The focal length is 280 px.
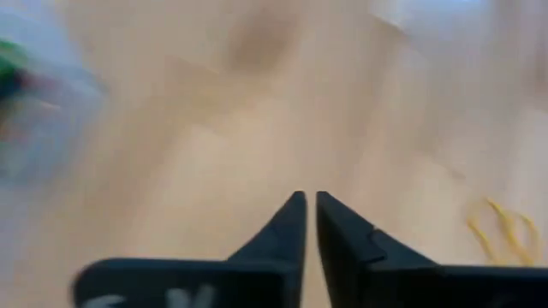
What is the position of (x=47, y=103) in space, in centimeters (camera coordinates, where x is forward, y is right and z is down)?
(20.3, -17.0, -4.0)

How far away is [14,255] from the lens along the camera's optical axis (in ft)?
0.60

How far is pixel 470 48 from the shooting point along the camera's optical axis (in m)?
0.28

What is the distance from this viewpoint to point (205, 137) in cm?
21.9

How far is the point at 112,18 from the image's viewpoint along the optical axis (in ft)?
0.74

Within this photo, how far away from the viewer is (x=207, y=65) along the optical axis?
23.1 centimetres

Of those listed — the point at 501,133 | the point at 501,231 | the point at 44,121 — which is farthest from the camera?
the point at 501,133

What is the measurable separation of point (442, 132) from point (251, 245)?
0.25 m

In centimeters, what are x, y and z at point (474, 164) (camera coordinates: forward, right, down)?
(25.1, 18.1, 0.7)

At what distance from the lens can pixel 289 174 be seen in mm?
223

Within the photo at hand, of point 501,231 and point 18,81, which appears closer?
point 18,81

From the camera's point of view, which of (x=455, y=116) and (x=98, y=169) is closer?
(x=98, y=169)

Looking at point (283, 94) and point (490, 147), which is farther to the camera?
point (490, 147)

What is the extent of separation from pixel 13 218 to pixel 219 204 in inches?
5.40

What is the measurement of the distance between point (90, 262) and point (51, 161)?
0.08 m

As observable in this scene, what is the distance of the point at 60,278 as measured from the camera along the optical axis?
184 millimetres

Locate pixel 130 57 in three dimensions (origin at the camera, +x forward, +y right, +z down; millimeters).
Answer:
(222, -118, -81)

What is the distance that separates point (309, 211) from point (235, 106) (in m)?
0.10

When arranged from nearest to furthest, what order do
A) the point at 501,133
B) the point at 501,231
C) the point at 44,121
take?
the point at 44,121
the point at 501,231
the point at 501,133

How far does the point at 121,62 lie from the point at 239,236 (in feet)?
0.55

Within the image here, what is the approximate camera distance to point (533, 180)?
25.7 centimetres

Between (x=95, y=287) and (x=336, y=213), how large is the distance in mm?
64

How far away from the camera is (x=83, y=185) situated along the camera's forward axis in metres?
0.20
